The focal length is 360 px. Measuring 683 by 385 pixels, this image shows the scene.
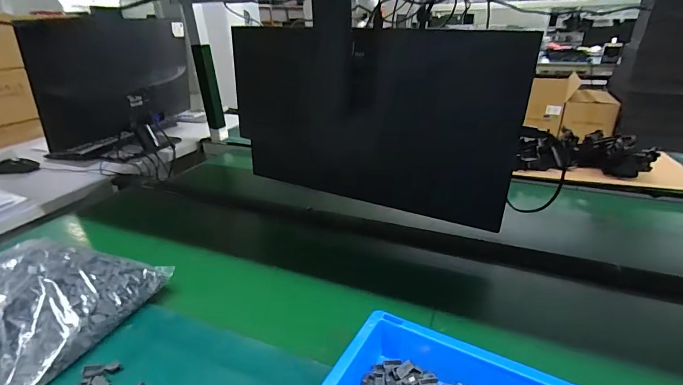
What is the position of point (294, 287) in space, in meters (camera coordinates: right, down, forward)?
(-0.088, 0.177, 0.680)

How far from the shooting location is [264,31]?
0.70 meters

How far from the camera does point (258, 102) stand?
758 mm

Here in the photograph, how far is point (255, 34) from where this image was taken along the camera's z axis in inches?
27.55

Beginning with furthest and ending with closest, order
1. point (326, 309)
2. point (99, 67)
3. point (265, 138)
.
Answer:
1. point (99, 67)
2. point (265, 138)
3. point (326, 309)

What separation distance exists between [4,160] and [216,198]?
629 millimetres

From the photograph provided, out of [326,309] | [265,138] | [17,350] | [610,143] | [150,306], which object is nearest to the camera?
[17,350]

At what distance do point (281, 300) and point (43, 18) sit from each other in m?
0.84

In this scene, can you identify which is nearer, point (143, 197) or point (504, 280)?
point (504, 280)

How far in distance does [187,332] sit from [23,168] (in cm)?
89.2

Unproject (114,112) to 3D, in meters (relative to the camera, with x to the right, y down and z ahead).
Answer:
(-0.652, -0.230, 1.048)

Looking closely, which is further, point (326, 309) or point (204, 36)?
point (204, 36)

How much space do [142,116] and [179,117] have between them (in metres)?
0.28

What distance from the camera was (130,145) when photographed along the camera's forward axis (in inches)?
43.53

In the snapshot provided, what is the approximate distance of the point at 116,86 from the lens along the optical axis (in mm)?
1037

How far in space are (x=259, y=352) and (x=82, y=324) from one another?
0.22 metres

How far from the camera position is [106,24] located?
96.2cm

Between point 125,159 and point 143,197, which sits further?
point 125,159

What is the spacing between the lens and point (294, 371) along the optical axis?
16.35 inches

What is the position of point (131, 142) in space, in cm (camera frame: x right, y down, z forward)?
(-63.9, -15.1, 110.8)

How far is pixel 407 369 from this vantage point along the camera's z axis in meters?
0.39

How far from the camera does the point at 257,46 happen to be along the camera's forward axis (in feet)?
2.33

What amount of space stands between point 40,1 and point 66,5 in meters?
0.06
